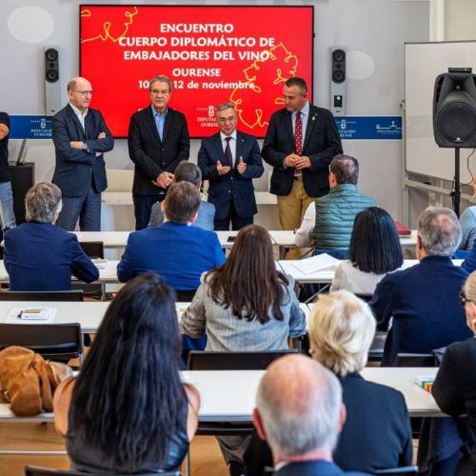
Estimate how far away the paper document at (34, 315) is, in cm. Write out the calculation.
Opposite edges: (7, 315), (55, 314)
Actual size ≈ 23.2 cm
Size in pixels = √((55 − 7)² + (315 − 314)²) = 48 px
Focal length ≈ 890 px
Depth = focal length × actual size / size in pixels = 890 × 23.2 / 48 = 430.2 cm
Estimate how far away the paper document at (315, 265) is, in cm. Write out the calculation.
Opposite edges: (297, 269), (341, 261)
Actual size ≈ 27.1 cm
Size in pixels = √((341 − 297)² + (269 − 261)²) = 45 px
Depth = focal length × actual size / size in pixels = 890 × 27.1 / 45 = 536.0 cm
